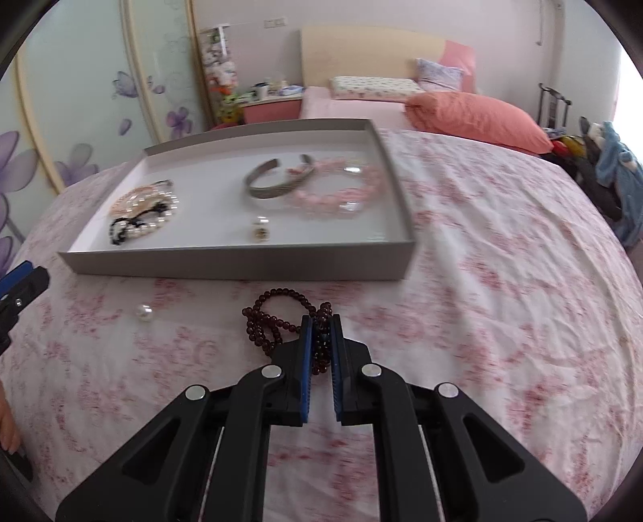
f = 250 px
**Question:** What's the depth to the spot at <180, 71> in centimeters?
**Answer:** 121.6

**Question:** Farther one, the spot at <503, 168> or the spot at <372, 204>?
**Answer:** spot at <503, 168>

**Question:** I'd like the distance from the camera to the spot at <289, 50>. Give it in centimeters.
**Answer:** 145.8

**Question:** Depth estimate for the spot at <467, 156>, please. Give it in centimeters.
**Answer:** 26.8

